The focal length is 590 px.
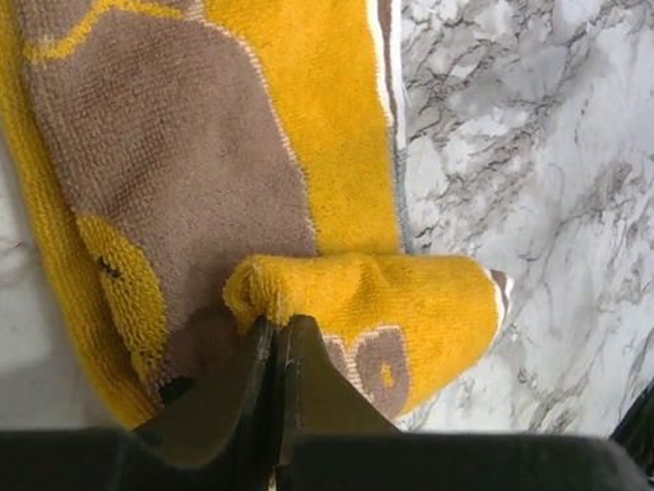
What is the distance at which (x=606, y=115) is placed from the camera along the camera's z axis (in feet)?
1.300

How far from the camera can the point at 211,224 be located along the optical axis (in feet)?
0.500

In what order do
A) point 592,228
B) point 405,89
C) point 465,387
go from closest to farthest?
point 405,89
point 465,387
point 592,228

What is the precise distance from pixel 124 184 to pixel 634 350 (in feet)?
1.567

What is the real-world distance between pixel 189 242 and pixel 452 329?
89mm

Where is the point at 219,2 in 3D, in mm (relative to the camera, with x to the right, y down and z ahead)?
(-28, -63, 152)

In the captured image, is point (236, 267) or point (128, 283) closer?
point (128, 283)

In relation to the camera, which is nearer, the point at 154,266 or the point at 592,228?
the point at 154,266

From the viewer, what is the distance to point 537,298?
34.5 centimetres

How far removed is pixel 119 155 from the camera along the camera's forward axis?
13.4 cm

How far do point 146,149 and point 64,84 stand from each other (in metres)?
0.022

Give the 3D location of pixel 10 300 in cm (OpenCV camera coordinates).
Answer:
(-7.5, 1.3, 13.5)

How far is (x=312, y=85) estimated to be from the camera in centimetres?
17.9

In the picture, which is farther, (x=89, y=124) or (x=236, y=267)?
(x=236, y=267)

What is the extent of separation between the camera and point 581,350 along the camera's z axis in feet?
1.332

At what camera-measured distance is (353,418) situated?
82 millimetres

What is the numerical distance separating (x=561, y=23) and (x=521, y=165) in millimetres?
89

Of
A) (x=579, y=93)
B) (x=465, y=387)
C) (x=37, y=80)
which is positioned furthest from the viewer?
(x=579, y=93)

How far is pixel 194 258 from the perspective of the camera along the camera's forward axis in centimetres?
14.8

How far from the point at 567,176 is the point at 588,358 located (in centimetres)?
14.1

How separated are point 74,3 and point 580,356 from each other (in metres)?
0.383

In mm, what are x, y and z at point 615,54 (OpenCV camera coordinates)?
(193, -127, 396)

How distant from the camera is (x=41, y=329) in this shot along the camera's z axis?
5.55 inches
